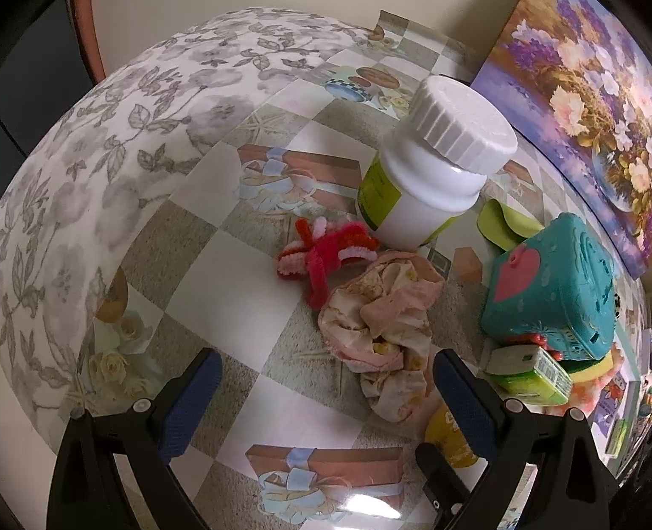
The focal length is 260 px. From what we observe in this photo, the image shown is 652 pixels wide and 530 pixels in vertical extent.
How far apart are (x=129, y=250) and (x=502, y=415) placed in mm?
212

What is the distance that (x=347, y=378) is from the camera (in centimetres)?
13.5

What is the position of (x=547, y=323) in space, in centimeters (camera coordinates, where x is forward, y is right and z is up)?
(10.2, 12.2, -3.0)

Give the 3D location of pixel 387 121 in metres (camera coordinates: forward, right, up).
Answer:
(0.216, 0.057, 0.137)

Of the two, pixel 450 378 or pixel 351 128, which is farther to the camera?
pixel 351 128

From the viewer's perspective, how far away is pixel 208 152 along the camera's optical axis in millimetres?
172

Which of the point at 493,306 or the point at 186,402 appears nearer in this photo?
the point at 186,402

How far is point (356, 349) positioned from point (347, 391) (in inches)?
1.24

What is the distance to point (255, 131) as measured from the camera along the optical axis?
0.607 feet

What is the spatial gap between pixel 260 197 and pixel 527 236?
0.757 ft

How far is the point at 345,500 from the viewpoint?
10.8 centimetres

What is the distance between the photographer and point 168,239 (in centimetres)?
14.5

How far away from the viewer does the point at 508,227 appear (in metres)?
0.19

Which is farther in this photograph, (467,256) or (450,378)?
(467,256)

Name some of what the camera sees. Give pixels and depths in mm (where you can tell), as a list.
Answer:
- crumpled pink floral cloth (382,326): 122 mm
- flower painting (590,84)

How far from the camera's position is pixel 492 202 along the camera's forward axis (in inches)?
7.88

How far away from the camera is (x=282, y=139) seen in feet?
0.61

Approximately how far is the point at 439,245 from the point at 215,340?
0.525 feet
